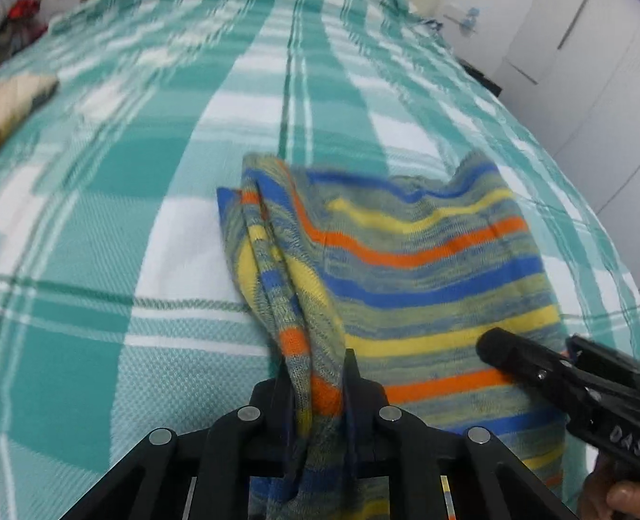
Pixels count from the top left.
- Say the depth of the teal-and-white checked bedspread at (83, 205). Answer in a sentence.
- From the look of it, the teal-and-white checked bedspread at (83, 205) is 6.0 inches from the camera.
